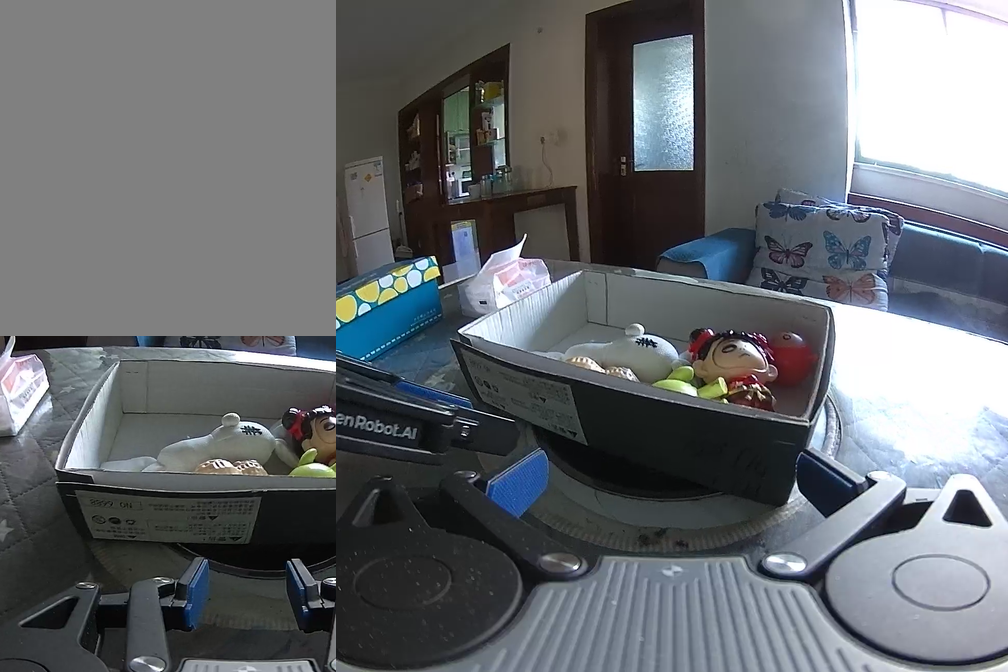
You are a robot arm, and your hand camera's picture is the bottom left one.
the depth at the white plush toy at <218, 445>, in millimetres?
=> approx. 277 mm
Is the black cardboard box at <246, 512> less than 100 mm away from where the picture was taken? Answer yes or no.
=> no
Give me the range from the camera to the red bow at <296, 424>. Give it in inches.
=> approx. 10.9 in
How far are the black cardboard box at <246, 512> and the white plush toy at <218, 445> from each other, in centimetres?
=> approx. 8.0 cm
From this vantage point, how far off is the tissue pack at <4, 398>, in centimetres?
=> approx. 35.0 cm
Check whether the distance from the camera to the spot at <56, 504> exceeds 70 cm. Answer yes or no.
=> no
